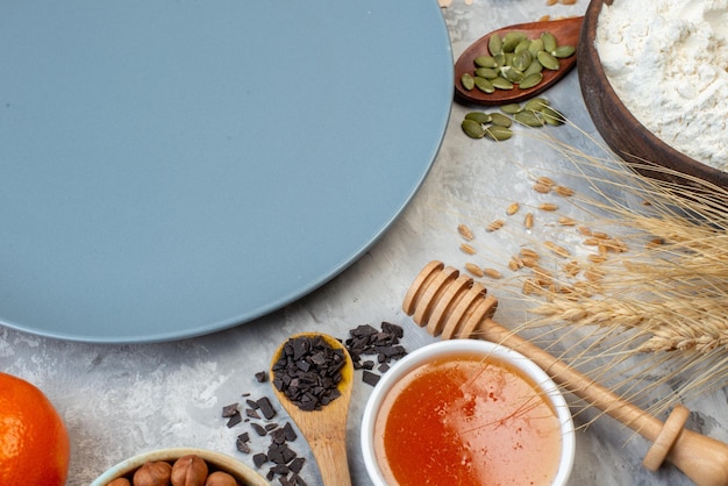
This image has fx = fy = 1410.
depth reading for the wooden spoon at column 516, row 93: 672 mm
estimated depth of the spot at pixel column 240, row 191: 632 mm
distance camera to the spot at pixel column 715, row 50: 615 mm
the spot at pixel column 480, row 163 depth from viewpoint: 660 mm
